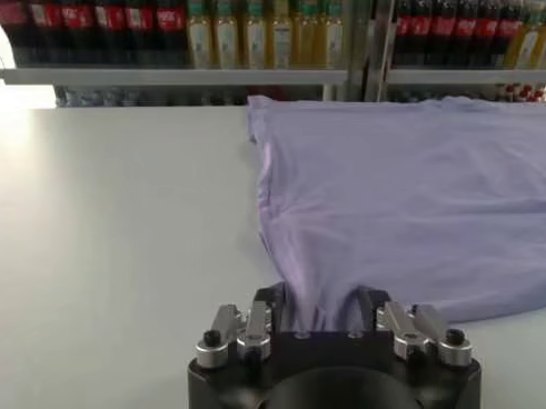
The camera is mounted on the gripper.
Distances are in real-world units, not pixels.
Between point (136,18) and point (103,55), the distance is 13 cm.
Between point (119,31) and point (27,31), the distance is 20 cm.
Between point (384,35) and point (300,58), the distance is 23 cm.
The distance between the camera and point (27,31) comes out to 89 cm.
Seen from the camera, point (119,31) lies at a depth of 90 cm.
